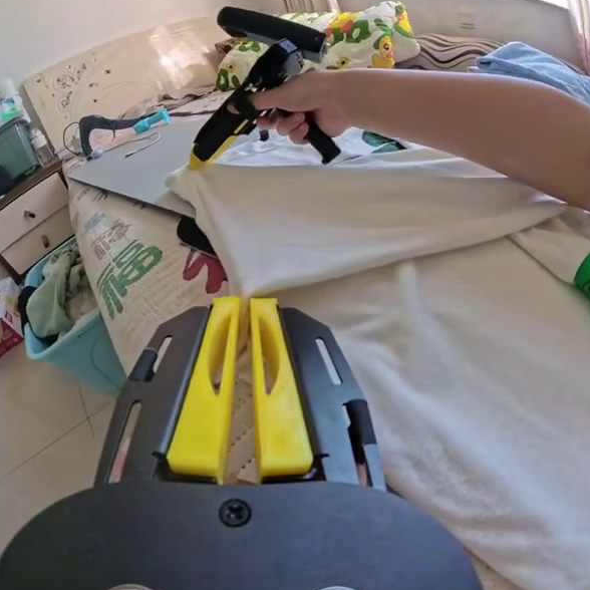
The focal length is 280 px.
**how far is it the point at [14, 404] to the point at [120, 186]
Report lengths in m. Digits only.**
1.195

**From the camera's point of view, is the point at [87, 80] or the point at [14, 404] farther away?**
point at [87, 80]

**For the point at [454, 186] and the point at [37, 127], whose distance to the camera is larger?**
point at [37, 127]

**Is the point at [476, 303] at a shallower depth than the point at [120, 186]?**
Yes.

**Along the viewing direction, how far away is the point at [59, 219]? Report lengths in m. Digits only.**
1.350

**How far do you reckon the point at [476, 303] is from the point at [87, 80]? Report lengths in m. Digits only.**
2.746

